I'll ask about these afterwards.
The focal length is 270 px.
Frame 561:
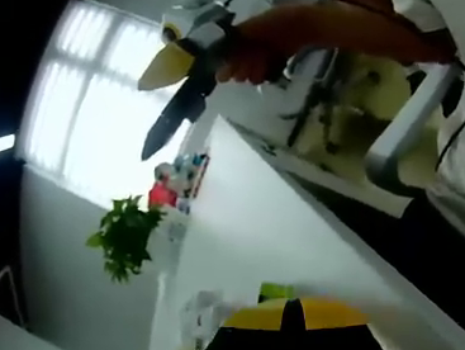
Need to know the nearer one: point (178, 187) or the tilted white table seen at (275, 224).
The tilted white table seen at (275, 224)
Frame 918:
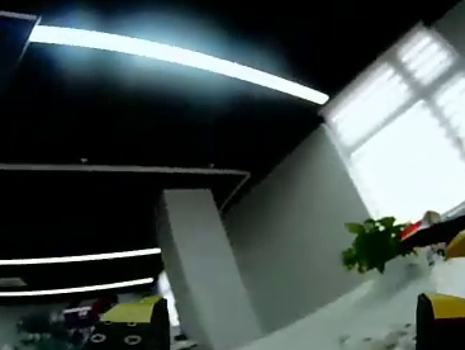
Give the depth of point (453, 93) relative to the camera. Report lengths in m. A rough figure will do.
Approximately 1.7 m
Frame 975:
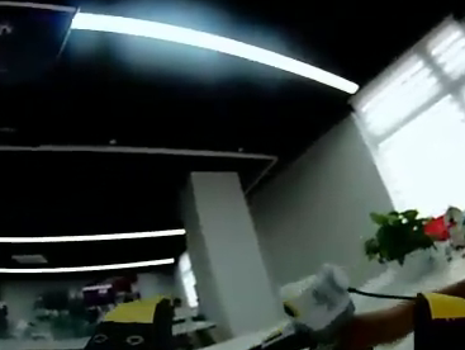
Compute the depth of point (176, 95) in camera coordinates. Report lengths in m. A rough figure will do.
Approximately 2.7 m
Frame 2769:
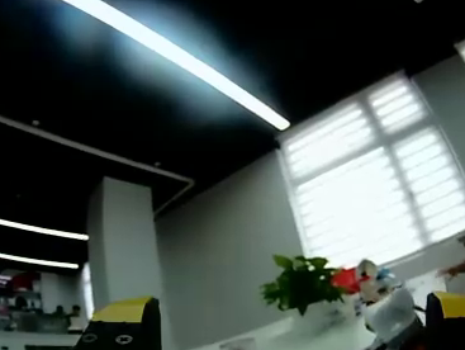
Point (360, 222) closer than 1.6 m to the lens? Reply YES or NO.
NO
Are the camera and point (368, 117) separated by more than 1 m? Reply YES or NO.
YES
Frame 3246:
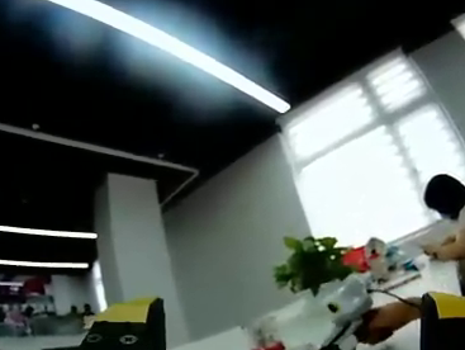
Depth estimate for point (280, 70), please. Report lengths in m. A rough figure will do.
Approximately 2.7 m
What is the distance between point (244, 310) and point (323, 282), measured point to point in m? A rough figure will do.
Approximately 2.4 m
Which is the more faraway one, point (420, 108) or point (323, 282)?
Point (420, 108)
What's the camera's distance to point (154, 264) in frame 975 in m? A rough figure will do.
Approximately 5.8 m
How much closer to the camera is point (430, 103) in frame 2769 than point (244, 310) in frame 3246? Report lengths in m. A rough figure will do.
1.0 m
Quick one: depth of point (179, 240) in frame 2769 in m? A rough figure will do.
Approximately 3.9 m
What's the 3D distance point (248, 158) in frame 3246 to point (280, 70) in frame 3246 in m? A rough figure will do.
Approximately 1.2 m
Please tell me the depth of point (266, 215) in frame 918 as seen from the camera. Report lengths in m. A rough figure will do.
Approximately 3.7 m
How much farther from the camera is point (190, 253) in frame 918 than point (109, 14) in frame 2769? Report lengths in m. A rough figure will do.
1.7 m
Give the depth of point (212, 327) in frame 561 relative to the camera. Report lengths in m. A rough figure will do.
Approximately 0.2 m
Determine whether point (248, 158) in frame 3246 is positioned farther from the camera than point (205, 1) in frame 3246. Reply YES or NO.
YES
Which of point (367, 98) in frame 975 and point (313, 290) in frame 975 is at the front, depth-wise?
Point (313, 290) in frame 975
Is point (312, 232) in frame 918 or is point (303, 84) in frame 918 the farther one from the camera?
Point (312, 232) in frame 918
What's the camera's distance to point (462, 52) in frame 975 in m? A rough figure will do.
Approximately 1.6 m
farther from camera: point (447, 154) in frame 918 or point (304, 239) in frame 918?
Point (304, 239) in frame 918
